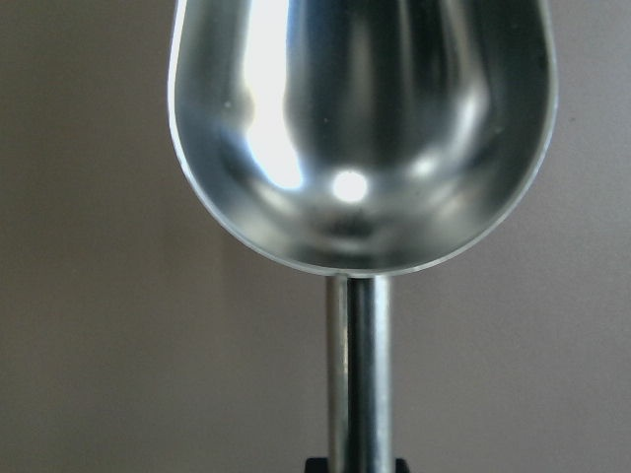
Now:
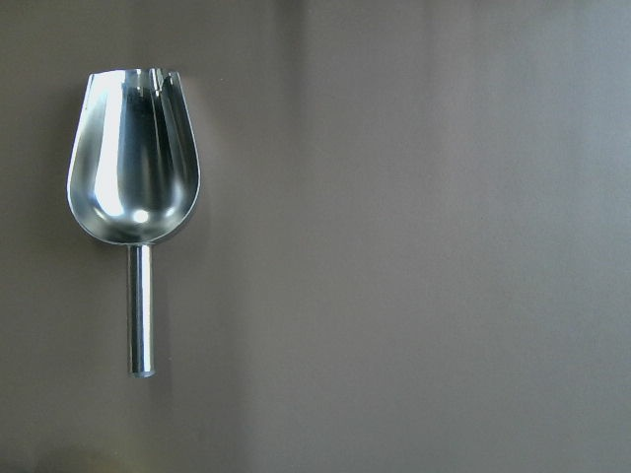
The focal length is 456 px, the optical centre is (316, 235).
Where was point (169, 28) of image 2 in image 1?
out of view
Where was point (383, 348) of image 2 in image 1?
out of view
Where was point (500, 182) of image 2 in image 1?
out of view
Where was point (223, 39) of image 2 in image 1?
out of view
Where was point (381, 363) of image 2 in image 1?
out of view
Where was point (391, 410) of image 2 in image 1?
out of view
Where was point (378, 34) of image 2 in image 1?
out of view
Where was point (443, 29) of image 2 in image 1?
out of view
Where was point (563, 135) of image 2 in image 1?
out of view
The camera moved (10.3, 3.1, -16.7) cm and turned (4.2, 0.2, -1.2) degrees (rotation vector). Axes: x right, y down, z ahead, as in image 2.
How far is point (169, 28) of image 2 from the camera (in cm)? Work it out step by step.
Same point in image 1: out of view, so can't triangulate
Estimated depth ≈ 37.2 cm
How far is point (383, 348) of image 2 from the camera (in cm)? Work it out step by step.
Same point in image 1: out of view, so can't triangulate
Estimated depth ≈ 38.2 cm
